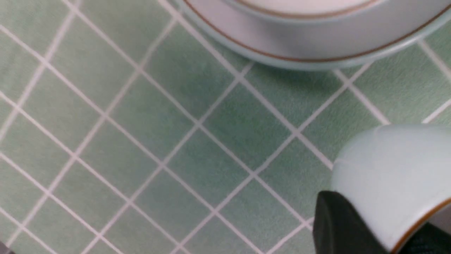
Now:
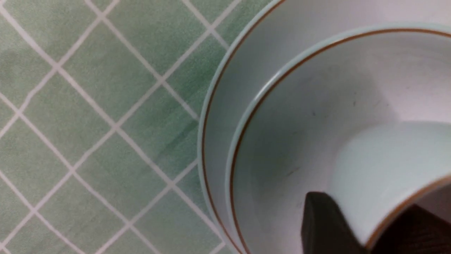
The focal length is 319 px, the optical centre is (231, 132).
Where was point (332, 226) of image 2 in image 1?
on the gripper
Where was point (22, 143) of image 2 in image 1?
out of view
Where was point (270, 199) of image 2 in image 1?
out of view
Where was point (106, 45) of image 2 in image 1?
out of view
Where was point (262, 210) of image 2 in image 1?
out of view
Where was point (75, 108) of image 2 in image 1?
out of view
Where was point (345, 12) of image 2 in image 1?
out of view
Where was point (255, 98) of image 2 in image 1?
out of view
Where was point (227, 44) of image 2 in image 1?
out of view
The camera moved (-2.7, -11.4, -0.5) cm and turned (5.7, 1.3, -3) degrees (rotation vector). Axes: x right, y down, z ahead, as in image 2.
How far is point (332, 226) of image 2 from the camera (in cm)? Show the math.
Match in image 1: it moves with the camera, so can't triangulate
Depth: about 8.7 cm
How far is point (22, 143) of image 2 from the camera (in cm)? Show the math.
Match in image 1: out of view, so can't triangulate
Depth: about 20.0 cm
